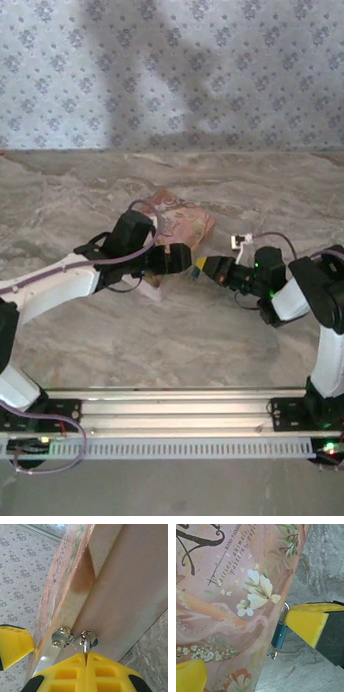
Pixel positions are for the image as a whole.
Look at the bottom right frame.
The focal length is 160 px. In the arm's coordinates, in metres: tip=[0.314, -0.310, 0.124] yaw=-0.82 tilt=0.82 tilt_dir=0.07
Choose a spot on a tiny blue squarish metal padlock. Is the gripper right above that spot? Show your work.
Tiny blue squarish metal padlock: pixel (279, 635)
Going straight down, the gripper lands at: (252, 662)
Gap right in the image ≈ 0.046 m
Gap up in the image ≈ 0.019 m
Image right, in the arm's axes = (cos(yaw), sin(yaw)) = (cos(-0.82), sin(-0.82)) = (0.682, -0.731)
Image up, in the arm's axes = (-sin(yaw), cos(yaw)) = (0.731, 0.682)
Move = gap right × image right + gap up × image up = 0.046 × (0.682, -0.731) + 0.019 × (0.731, 0.682) = (0.045, -0.021) m
New position = tip + move = (0.314, -0.310) + (0.045, -0.021) = (0.359, -0.331) m
Distance to move = √(0.045² + (-0.021)²) = 0.050 m
Lined up (within 0.02 m)? 0.050 ≥ 0.02, so no
